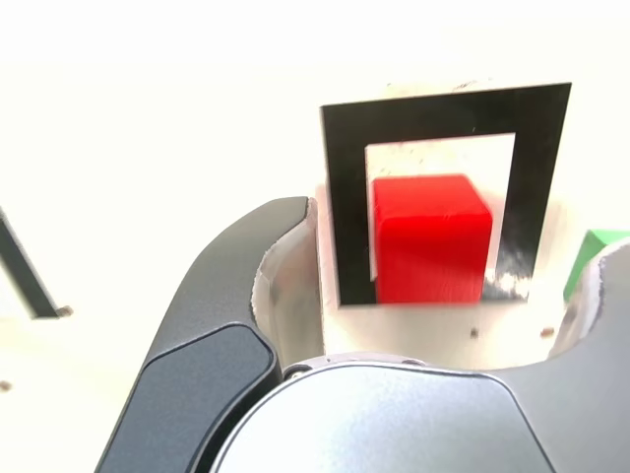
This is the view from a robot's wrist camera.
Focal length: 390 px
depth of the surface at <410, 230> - 139 millimetres
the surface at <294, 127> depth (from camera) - 165 millimetres
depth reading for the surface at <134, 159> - 178 millimetres
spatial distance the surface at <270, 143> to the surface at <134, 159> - 65 millimetres
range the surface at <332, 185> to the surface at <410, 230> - 50 millimetres
